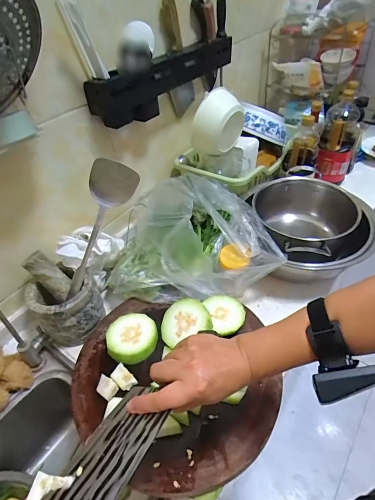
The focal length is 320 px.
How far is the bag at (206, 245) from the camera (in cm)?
73.0
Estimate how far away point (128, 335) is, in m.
0.617
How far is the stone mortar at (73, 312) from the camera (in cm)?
68.6
